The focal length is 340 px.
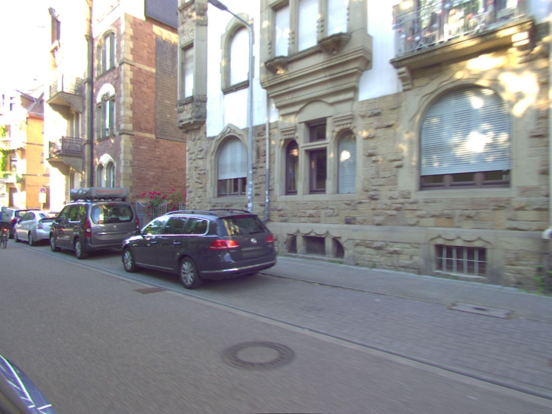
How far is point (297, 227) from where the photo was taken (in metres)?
9.71

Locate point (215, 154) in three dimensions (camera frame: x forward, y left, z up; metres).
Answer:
(12.59, 2.20, 1.87)

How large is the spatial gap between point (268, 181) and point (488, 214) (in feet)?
19.6

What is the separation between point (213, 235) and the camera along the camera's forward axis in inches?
254

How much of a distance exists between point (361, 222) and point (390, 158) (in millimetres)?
1654

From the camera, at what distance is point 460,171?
23.2 feet

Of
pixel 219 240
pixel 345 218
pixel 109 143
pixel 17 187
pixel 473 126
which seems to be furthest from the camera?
pixel 17 187

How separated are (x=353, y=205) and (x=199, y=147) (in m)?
7.06

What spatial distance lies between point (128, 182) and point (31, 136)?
2919 cm

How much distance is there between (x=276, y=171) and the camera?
10472 mm

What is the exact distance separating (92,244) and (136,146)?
8646 millimetres

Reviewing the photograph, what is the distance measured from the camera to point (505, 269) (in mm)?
6220

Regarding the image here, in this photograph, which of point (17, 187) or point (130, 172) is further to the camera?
point (17, 187)

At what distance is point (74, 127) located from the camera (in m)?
22.8

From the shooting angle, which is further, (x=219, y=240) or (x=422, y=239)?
(x=422, y=239)

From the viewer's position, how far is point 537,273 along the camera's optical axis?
19.4 feet

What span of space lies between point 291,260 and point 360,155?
3.36m

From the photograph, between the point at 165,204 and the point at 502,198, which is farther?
the point at 165,204

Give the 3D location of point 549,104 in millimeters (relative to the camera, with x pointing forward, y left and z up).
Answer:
(5853, -4810, 1748)

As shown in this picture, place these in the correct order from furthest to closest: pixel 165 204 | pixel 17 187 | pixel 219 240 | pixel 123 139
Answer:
pixel 17 187 > pixel 123 139 > pixel 165 204 > pixel 219 240

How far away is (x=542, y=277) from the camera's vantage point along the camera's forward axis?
5815mm

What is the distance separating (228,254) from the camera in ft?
20.8

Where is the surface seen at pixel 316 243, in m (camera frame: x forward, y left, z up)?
(9.69, -1.15, -1.01)
